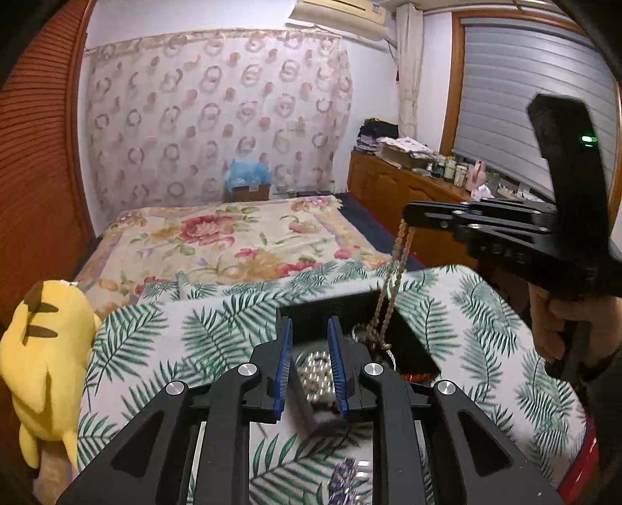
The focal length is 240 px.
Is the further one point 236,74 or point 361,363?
point 236,74

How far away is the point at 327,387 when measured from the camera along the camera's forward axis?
20.8 centimetres

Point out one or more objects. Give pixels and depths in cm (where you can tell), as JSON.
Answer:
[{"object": "brown bead necklace", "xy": [390, 287]}, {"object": "silver bead bracelet", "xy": [316, 372]}, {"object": "floral bedspread", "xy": [233, 237], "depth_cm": 101.8}, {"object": "black jewelry box", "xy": [404, 330], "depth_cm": 23.9}, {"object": "purple-and-silver ornament", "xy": [346, 482]}, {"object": "yellow plush toy", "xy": [42, 361]}]

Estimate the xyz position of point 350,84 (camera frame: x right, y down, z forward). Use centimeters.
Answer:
(35.9, -164.1, 170.7)

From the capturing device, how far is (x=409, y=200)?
1.592 metres

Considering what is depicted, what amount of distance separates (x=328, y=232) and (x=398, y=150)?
101.6 centimetres

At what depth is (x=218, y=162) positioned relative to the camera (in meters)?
1.758

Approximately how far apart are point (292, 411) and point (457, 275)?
0.402 m

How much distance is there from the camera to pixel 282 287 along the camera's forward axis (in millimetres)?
756

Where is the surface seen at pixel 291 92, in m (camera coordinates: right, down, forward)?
(-0.162, -1.443, 1.622)

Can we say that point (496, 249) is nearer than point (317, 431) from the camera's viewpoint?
Yes

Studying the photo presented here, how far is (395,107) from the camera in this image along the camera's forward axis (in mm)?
1950

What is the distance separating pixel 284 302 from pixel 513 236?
27.8 cm

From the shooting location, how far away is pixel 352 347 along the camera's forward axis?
9.5cm

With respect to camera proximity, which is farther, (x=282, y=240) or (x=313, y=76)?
(x=313, y=76)

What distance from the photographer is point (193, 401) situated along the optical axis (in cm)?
6.3

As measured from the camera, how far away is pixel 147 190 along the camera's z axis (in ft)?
5.228

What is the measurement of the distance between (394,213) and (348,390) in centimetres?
186.2
